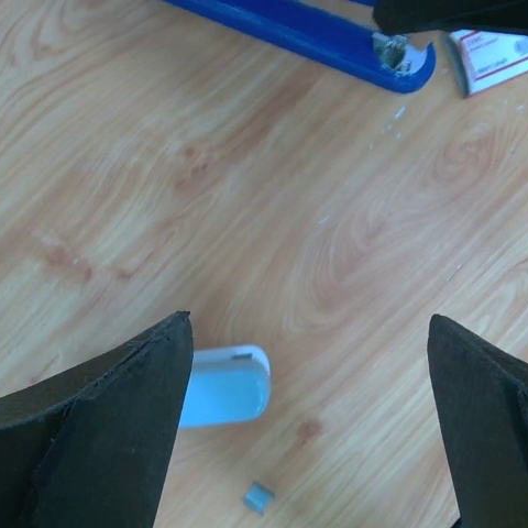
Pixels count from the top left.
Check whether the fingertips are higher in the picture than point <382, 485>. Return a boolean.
true
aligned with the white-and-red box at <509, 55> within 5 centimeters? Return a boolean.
false
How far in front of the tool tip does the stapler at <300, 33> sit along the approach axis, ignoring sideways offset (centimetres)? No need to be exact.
14
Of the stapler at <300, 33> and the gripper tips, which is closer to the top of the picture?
the stapler at <300, 33>
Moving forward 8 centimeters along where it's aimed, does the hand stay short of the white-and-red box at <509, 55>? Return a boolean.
true
